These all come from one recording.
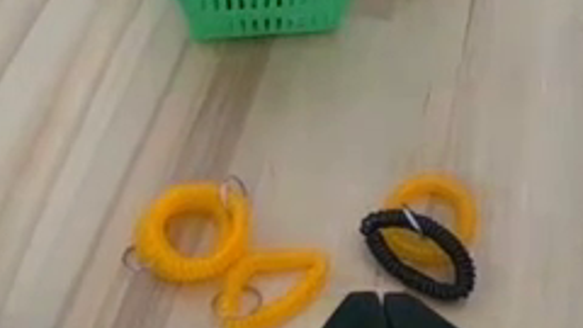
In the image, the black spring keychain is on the right.
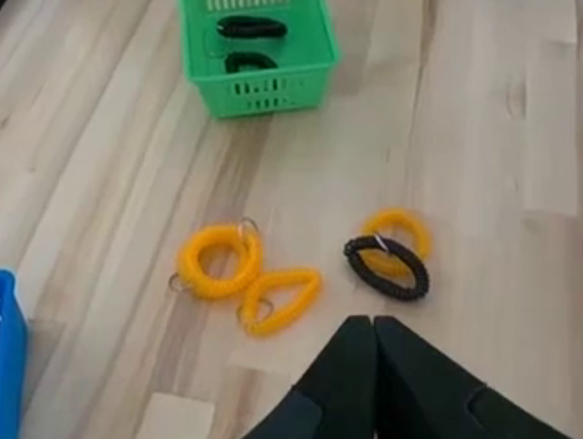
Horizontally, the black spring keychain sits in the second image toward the right.
